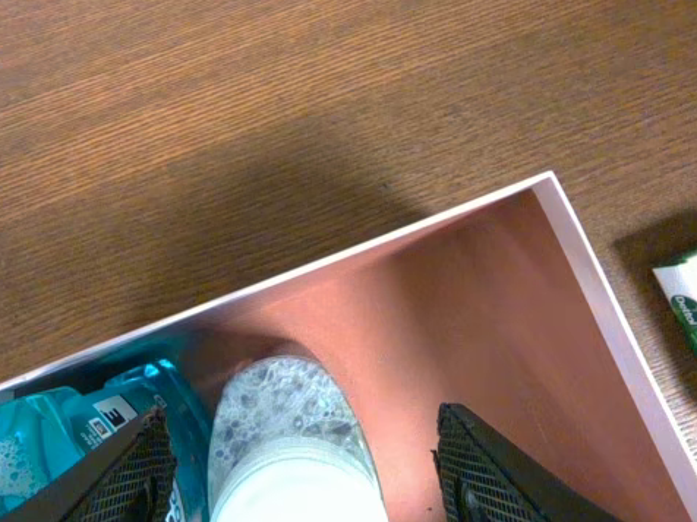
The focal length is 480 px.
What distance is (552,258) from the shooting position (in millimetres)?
177

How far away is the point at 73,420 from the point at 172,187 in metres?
0.152

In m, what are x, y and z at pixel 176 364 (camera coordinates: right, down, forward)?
(-0.083, 0.050, 0.224)

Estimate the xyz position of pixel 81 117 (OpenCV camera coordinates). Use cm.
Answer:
(-14.1, -7.6, 23.9)

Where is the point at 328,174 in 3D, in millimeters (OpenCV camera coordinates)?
(-11, -45, 250)

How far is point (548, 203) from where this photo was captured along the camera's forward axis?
6.51 inches

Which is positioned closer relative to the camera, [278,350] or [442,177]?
[278,350]

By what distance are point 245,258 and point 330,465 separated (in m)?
0.145

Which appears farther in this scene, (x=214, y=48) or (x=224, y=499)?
(x=214, y=48)

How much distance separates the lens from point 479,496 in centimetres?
7.6

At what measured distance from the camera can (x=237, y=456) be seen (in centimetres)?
11.6

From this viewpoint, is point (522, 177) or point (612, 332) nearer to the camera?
point (612, 332)

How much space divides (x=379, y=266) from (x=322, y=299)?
33mm

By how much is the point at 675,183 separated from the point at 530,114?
0.087 m

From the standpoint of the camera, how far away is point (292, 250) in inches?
9.49

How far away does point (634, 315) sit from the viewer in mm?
258

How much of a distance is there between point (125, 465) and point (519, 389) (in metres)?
0.213

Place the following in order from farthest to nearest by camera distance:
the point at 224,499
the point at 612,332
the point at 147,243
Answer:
1. the point at 147,243
2. the point at 612,332
3. the point at 224,499

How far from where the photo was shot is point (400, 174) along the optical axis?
25.5cm

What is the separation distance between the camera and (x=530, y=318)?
25.2 centimetres

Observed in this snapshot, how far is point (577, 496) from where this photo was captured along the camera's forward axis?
0.062 m

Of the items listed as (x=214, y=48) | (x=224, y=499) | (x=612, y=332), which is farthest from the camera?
(x=214, y=48)

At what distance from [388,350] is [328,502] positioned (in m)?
0.139
